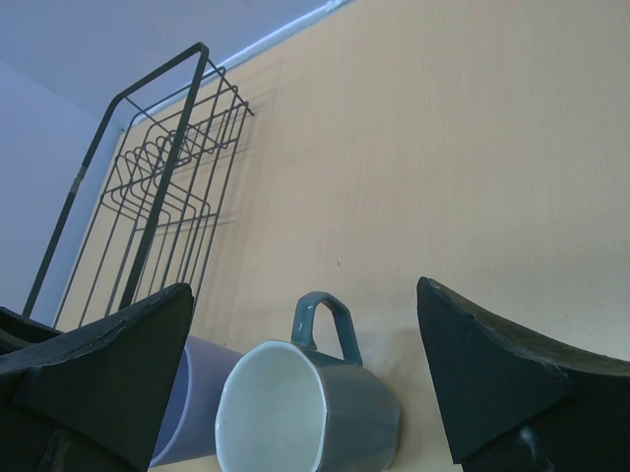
Between the spot at (528, 406) and the spot at (391, 389), which is further from where the shot was taken?
The spot at (391, 389)

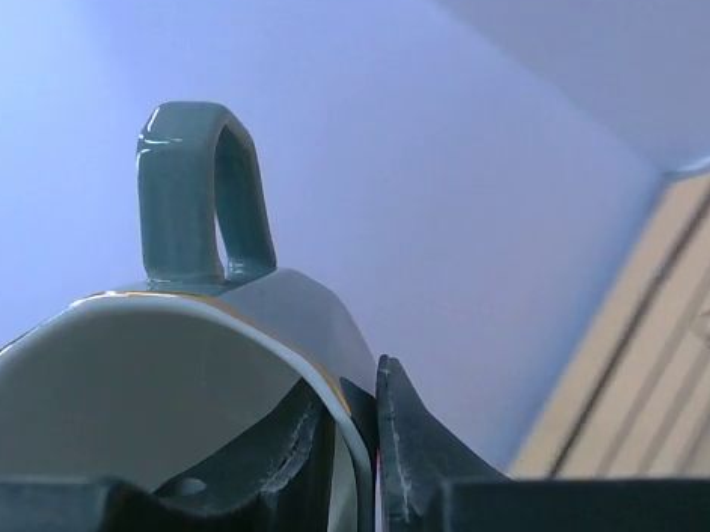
Between the spot at (250, 219) and the spot at (336, 95), which is further from where the shot was taken?
The spot at (336, 95)

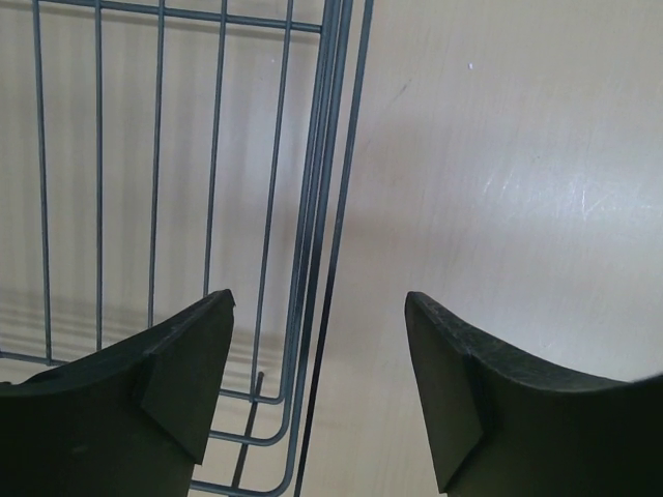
Between the spot at (600, 476) and the spot at (635, 32), which is further from where the shot was taken?
The spot at (635, 32)

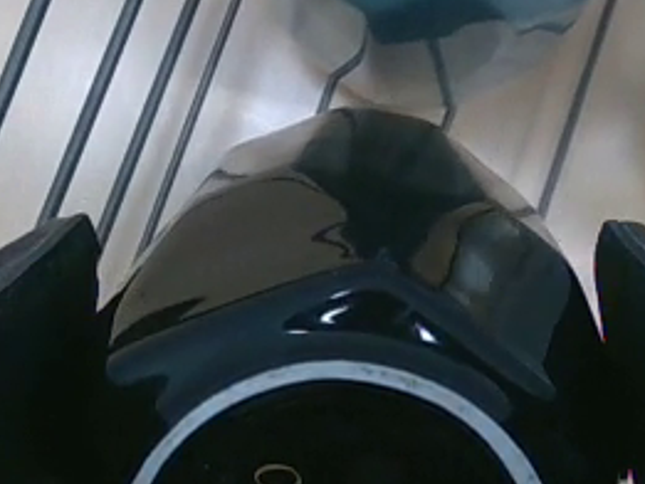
Between the spot at (525, 290) and the spot at (97, 223), which is further from where the shot was taken?
The spot at (97, 223)

